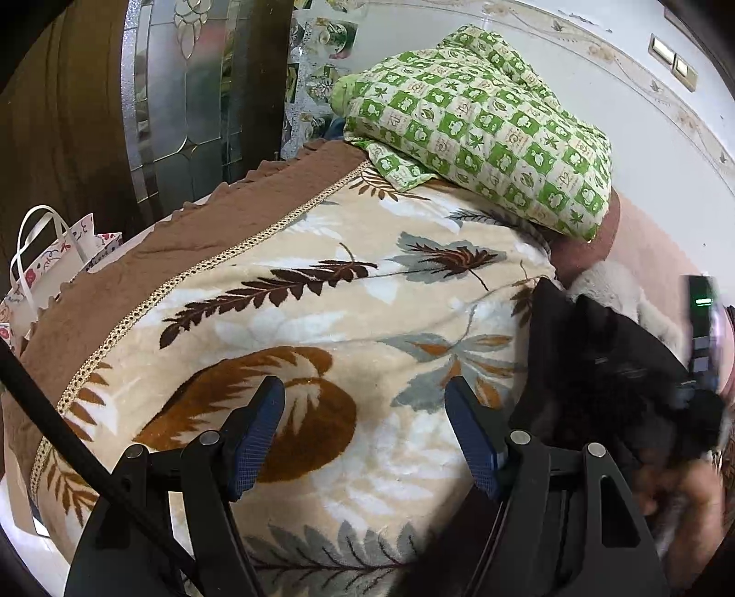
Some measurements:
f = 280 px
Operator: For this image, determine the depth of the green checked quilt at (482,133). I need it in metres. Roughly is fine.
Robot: 0.34 m
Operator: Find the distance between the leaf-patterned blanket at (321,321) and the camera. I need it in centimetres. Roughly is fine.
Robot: 26 cm
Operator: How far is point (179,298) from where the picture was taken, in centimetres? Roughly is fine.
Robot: 23 cm
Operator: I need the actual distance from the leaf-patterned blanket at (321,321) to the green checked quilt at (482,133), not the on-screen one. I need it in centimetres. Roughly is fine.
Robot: 36 cm
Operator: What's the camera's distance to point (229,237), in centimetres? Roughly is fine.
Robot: 30 cm
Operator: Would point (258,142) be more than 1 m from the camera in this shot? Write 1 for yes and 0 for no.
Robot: 0
